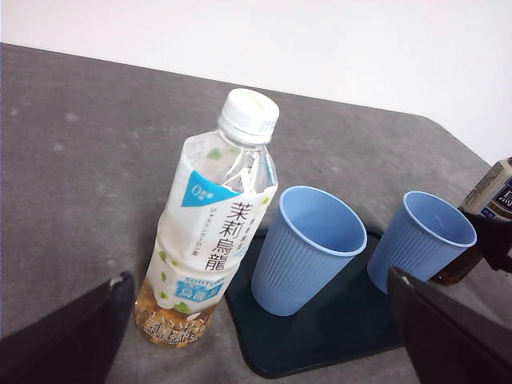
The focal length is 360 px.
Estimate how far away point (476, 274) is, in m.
0.544
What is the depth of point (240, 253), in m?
0.243
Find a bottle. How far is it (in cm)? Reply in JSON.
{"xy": [225, 183], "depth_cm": 20.1}
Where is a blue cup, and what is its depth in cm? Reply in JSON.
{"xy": [315, 258], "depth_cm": 29.1}
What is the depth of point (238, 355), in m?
0.315
